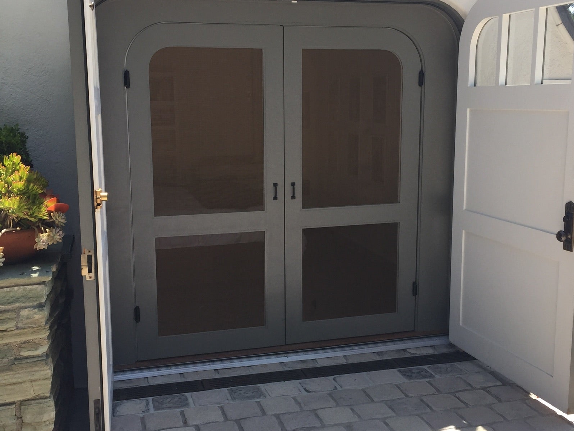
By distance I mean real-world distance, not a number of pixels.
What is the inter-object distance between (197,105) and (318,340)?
1839 mm

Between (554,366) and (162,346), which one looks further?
(162,346)

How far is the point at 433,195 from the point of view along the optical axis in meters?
4.75

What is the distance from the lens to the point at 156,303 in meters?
4.36

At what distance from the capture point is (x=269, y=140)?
435 cm

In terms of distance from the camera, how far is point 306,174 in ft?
14.7

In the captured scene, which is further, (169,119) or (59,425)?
(169,119)

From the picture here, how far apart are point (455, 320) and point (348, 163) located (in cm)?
133

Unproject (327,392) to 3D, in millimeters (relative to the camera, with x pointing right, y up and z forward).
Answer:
(247, -1072, 4019)

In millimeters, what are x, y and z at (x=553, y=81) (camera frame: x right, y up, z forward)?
(1592, 800, 3938)

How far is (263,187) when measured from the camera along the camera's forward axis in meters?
4.42

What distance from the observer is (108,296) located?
369 centimetres

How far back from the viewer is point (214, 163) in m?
4.30

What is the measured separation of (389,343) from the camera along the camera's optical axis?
15.6ft

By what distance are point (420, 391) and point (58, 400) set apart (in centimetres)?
206

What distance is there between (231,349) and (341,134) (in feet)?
5.41

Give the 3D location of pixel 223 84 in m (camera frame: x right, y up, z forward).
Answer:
(-0.40, 0.83, 4.22)

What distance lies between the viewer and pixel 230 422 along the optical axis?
144 inches

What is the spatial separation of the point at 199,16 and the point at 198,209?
3.94 feet

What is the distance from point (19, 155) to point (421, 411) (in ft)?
8.55

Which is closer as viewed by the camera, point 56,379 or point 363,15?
point 56,379
